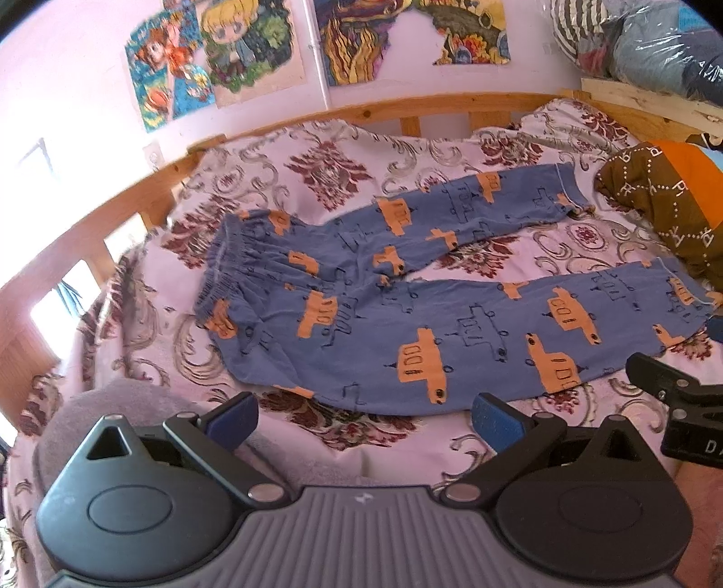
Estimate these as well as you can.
Query: How far away does the spot at pixel <512, 458> sit from the point where this was shot (millimetres)?
Result: 68 millimetres.
Query: What's the length of the vector from the spot at pixel <298, 401> to the spot at pixel <554, 282> (millimetres)?
Result: 331 millimetres.
Query: I want the one farther from the camera, the spot at pixel <380, 66> or the spot at pixel <284, 408>.
Result: The spot at pixel <380, 66>.
Query: What depth would a depth sensor at the camera report for the spot at pixel <554, 282> (millimetres)?
Result: 372 millimetres.
